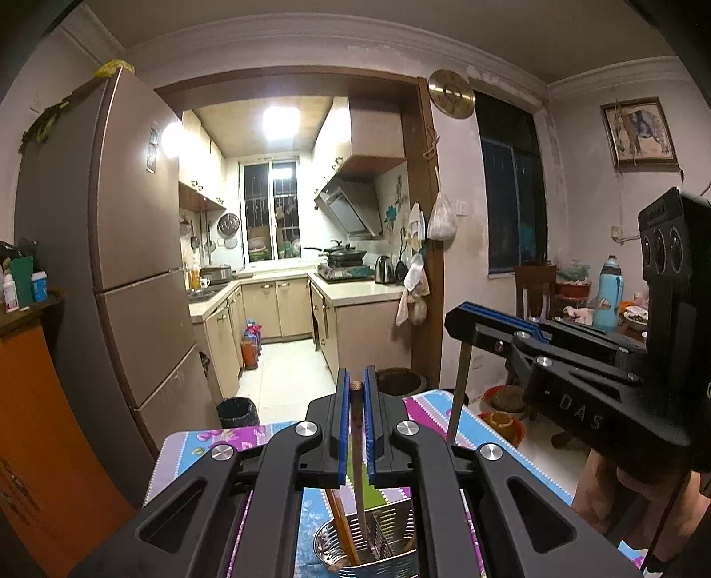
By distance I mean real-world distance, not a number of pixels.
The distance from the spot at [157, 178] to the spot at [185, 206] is 1.83 metres.
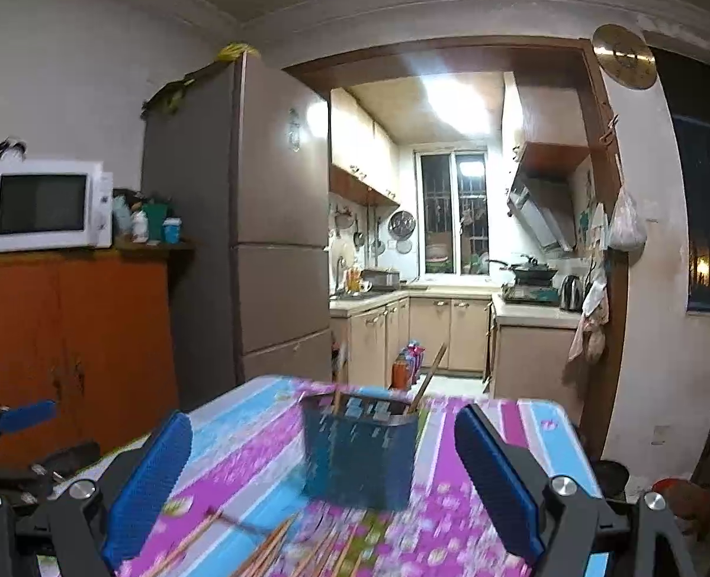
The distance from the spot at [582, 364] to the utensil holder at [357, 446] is 1.62 metres.
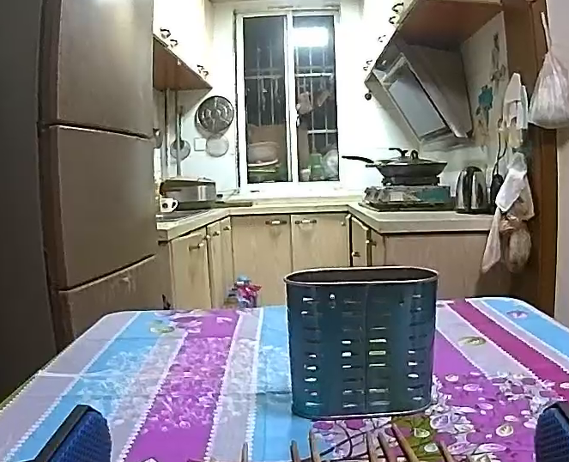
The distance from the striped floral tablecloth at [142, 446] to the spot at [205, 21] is 3.48 metres.
